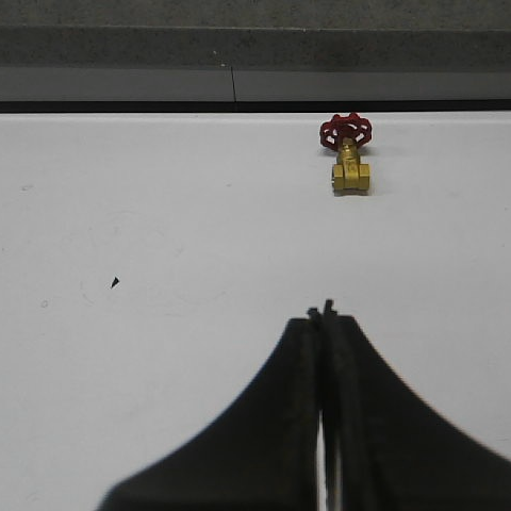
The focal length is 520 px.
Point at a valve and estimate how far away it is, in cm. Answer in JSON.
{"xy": [346, 133], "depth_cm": 50.6}
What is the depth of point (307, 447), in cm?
7.0
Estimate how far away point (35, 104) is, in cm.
56.2
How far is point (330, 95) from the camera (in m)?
0.571
